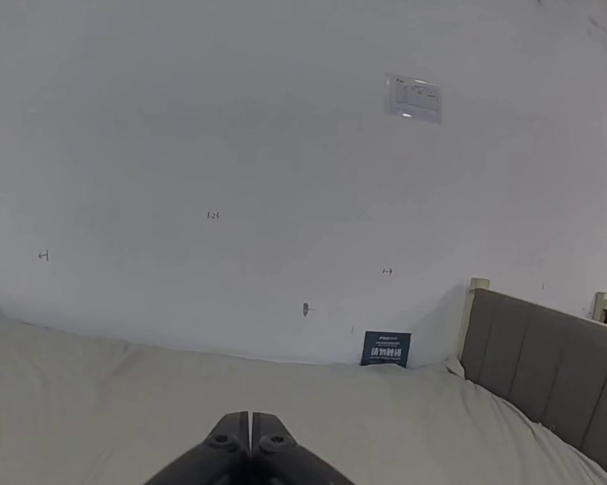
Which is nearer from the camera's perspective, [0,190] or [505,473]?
[505,473]

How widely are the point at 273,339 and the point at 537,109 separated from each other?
4.770 feet

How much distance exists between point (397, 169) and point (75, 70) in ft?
4.118

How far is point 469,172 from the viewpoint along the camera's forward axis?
124.6 centimetres

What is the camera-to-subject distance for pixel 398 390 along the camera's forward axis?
3.106ft

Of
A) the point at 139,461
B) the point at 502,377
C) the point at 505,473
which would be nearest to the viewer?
the point at 139,461

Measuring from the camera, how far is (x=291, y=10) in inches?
45.23

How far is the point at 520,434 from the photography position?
651 millimetres

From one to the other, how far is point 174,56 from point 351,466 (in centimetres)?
132.8

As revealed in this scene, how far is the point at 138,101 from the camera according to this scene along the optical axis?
1097 mm

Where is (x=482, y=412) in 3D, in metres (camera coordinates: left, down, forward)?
(-0.479, 0.431, 0.789)

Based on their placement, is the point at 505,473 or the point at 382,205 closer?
the point at 505,473

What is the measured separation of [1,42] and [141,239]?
116.7 cm

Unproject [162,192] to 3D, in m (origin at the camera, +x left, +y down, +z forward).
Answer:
(0.468, -0.171, 1.117)

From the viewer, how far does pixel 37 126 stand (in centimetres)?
104.8

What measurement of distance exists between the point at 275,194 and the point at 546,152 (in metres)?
1.178

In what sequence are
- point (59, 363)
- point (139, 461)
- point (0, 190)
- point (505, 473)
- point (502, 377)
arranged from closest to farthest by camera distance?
point (139, 461) < point (505, 473) < point (59, 363) < point (502, 377) < point (0, 190)

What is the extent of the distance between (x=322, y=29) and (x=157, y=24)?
61.1cm

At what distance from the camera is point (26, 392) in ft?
1.878

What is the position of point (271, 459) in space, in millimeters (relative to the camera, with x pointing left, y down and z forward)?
(7, 54, 77)

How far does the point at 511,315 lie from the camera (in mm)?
924

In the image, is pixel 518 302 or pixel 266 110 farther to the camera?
pixel 266 110

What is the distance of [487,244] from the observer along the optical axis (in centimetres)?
126.0
